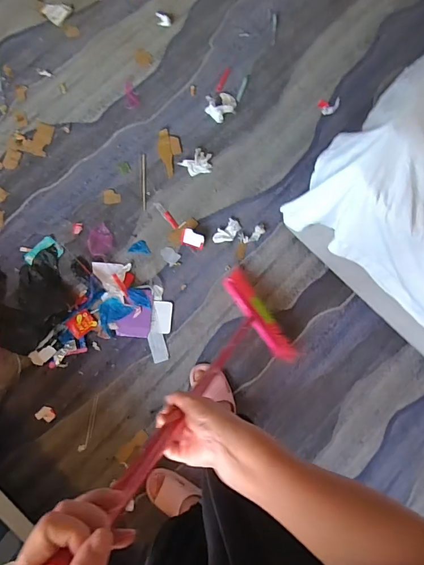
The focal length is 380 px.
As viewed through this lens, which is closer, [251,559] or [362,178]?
[251,559]

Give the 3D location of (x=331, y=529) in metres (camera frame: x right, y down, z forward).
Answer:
(0.107, 0.220, 0.337)

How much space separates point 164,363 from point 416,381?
808 mm

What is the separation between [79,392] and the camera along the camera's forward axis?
1.125 metres

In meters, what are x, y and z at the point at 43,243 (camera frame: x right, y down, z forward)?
(-0.511, -0.120, 1.150)

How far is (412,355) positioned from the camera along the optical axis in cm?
122.5

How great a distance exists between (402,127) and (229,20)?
35.08 inches

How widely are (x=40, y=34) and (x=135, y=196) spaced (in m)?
0.647

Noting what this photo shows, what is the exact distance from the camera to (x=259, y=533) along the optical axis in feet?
1.498

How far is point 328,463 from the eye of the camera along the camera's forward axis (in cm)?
115.8

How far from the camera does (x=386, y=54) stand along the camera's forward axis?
4.467 ft

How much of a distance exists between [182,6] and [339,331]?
1.252m

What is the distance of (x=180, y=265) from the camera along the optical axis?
1.197 metres

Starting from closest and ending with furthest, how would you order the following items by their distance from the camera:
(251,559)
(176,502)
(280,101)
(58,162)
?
1. (251,559)
2. (176,502)
3. (58,162)
4. (280,101)

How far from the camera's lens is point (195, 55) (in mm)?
1302

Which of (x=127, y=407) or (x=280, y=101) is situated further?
(x=280, y=101)

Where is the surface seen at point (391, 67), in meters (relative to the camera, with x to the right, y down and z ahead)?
(0.638, -0.762, 1.341)

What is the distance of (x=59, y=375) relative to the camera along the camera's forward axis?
1.114 metres

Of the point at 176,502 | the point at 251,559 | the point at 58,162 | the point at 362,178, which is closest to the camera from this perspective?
the point at 251,559

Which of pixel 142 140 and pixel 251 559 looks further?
pixel 142 140

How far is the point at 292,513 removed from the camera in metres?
0.359

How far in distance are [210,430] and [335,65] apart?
4.642ft

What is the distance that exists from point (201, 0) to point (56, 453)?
5.162ft
